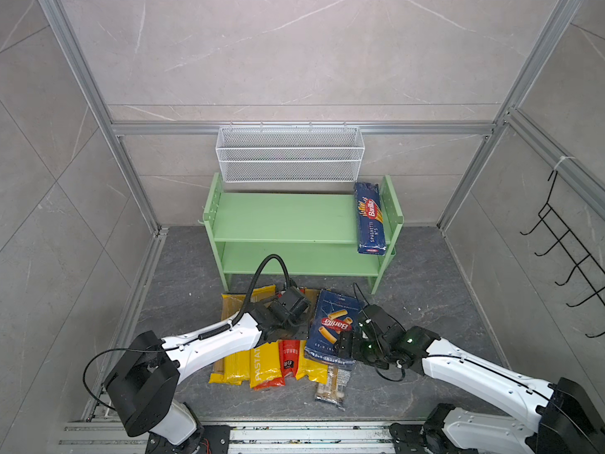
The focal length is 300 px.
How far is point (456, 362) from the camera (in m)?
0.52
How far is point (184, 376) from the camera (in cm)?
47.1
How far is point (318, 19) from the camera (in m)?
0.73
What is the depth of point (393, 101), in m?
0.89
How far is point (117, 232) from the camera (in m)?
1.00
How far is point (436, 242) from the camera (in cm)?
118.4
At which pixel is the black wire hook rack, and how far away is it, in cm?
(587, 268), 68.6 cm
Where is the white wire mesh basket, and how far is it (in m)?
(240, 159), 0.952 m
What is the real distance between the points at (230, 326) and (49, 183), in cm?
58.6
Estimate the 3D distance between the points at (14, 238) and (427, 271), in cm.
118.0
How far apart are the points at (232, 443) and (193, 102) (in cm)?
94.2
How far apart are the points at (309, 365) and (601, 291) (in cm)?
68.0
